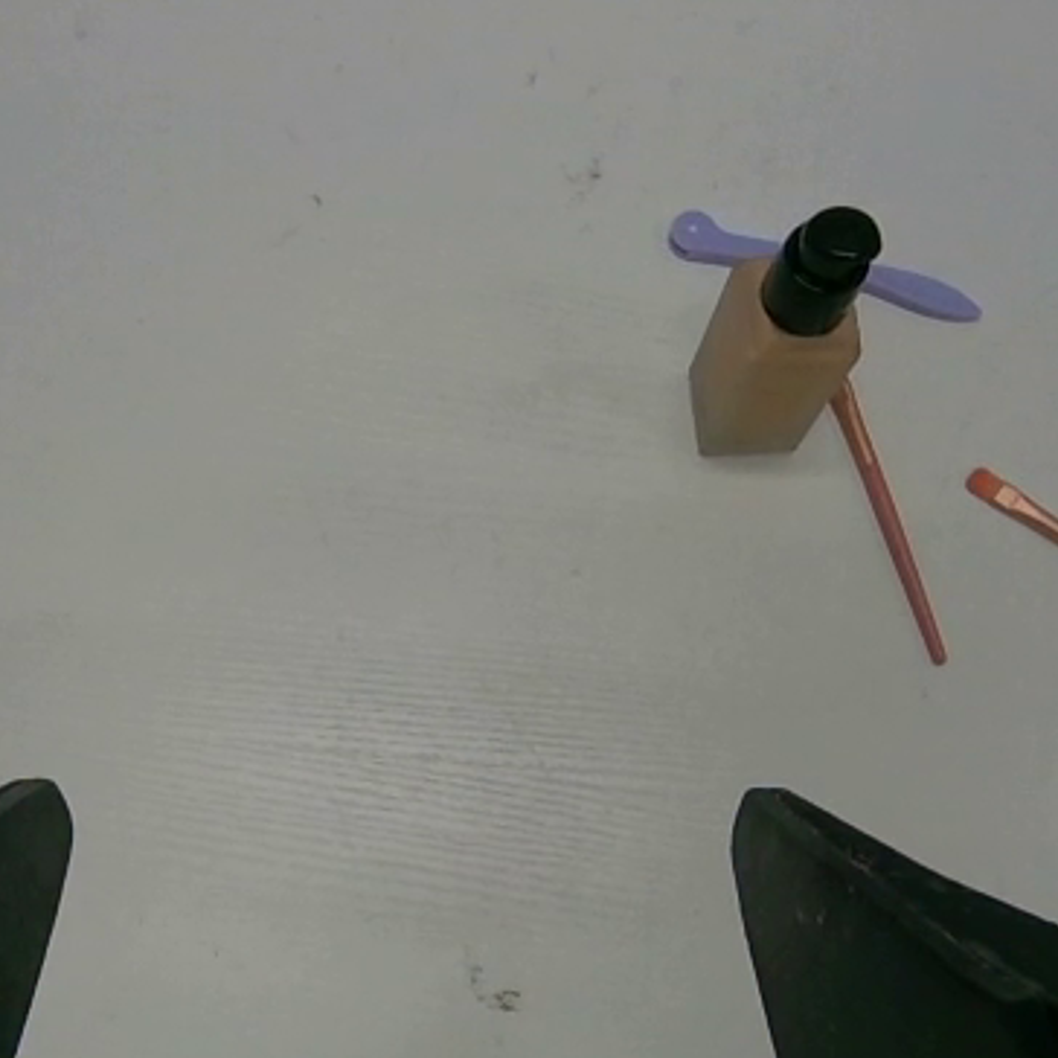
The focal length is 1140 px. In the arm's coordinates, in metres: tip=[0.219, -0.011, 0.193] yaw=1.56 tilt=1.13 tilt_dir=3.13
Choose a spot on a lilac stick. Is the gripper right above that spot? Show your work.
Lilac stick: at (710, 242)
Spot straight below the gripper: (420, 896)
Offset right in the picture ≈ 0.094 m
Offset up in the picture ≈ 0.213 m
Picture right, in the arm's axes = (cos(yaw), sin(yaw)) = (cos(1.56), sin(1.56)) = (0.011, 1.000)
Picture up, in the arm's axes = (-sin(yaw), cos(yaw)) = (-1.000, 0.011)
Move = offset right × picture right + offset up × picture up = 0.094 × (0.011, 1.000) + 0.213 × (-1.000, 0.011) = (-0.212, 0.096) m
Goal = tip + move = (0.219, -0.011) + (-0.212, 0.096) = (0.007, 0.085) m
Distance to move = √((-0.212)² + 0.096²) = 0.233 m
Lined up (within 0.02 m)? 0.233 ≥ 0.02, so no
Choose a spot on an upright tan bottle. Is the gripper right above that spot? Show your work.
Upright tan bottle: at (774, 356)
Spot straight below the gripper: (420, 896)
Offset right in the picture ≈ 0.093 m
Offset up in the picture ≈ 0.137 m
Picture right, in the arm's axes = (cos(yaw), sin(yaw)) = (cos(1.56), sin(1.56)) = (0.011, 1.000)
Picture up, in the arm's axes = (-sin(yaw), cos(yaw)) = (-1.000, 0.011)
Move = offset right × picture right + offset up × picture up = 0.093 × (0.011, 1.000) + 0.137 × (-1.000, 0.011) = (-0.136, 0.095) m
Goal = tip + move = (0.219, -0.011) + (-0.136, 0.095) = (0.083, 0.084) m
Distance to move = √((-0.136)² + 0.095²) = 0.166 m
Lined up (within 0.02 m)? 0.166 ≥ 0.02, so no
